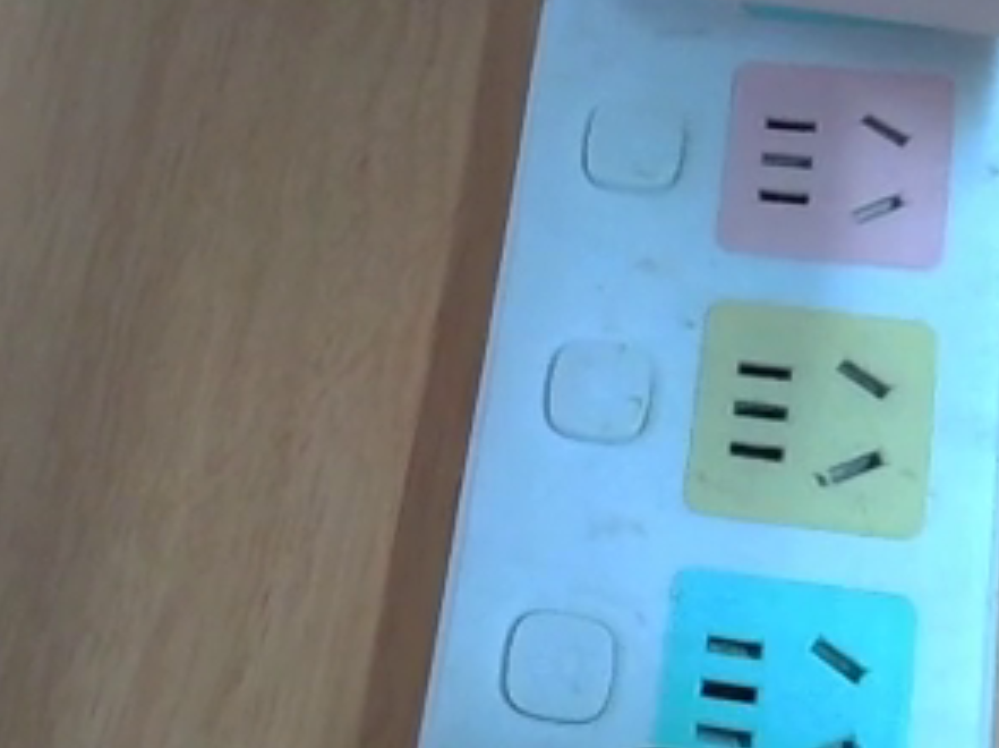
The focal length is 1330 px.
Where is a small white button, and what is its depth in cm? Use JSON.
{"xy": [558, 664], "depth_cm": 19.0}
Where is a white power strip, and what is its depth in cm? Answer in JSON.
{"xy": [657, 426], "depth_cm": 19.8}
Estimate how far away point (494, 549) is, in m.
0.196
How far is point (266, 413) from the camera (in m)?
0.240
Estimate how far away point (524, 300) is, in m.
0.207
